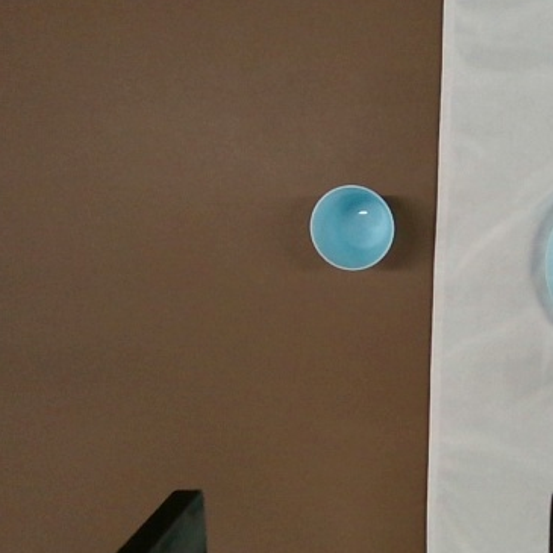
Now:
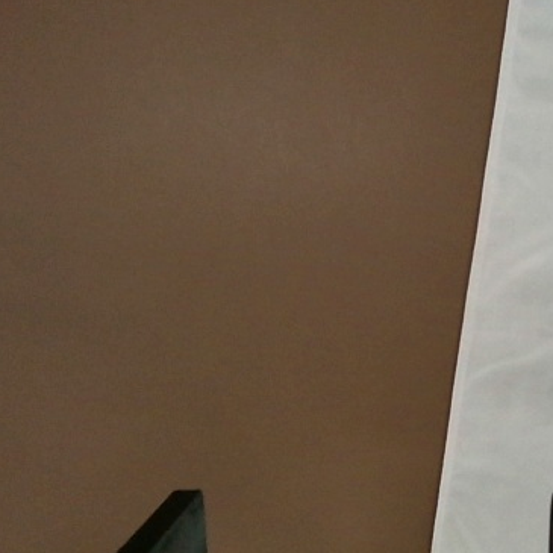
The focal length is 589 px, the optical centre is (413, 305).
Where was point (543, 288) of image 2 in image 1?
[509, 258]
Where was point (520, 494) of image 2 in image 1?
[509, 468]
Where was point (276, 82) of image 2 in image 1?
[222, 79]
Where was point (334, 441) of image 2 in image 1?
[317, 433]
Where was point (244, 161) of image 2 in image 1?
[199, 161]
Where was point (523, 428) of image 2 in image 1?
[505, 401]
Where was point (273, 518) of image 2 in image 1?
[266, 517]
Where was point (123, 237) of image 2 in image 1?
[88, 249]
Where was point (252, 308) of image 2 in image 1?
[222, 307]
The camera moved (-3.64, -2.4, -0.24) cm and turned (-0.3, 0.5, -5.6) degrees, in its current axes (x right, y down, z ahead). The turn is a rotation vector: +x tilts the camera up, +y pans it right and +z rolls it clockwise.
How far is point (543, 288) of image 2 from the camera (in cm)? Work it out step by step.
Same point in image 1: (509, 258)
Lens distortion: small
Without the rotation = (509, 258) rotated by (0.3, -0.5, 5.6) degrees = (508, 264)
Disparity in x = 508 − 543 = -35 px
Pixels from centre = 508 − 413 = 95 px
Depth = (focal length × move right − pixels from centre × move ahead) ÷ disparity = (589 × (-3.64) − 95 × (-0.24)) ÷ (-35) = (-2143.96 − (-22.8)) ÷ (-35) = -2121.16 ÷ (-35) = 60.6 cm
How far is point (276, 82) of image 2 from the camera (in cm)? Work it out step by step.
Same point in image 1: (222, 79)
Lens distortion: small
Without the rotation = (222, 79) rotated by (0.3, -0.5, 5.6) degrees = (239, 57)
Disparity in x = 239 − 276 = -37 px
Pixels from centre = 239 − 413 = -174 px
Depth = (focal length × move right − pixels from centre × move ahead) ÷ disparity = (589 × (-3.64) − (-174) × (-0.24)) ÷ (-37) = (-2143.96 − 41.76) ÷ (-37) = -2185.72 ÷ (-37) = 59.1 cm
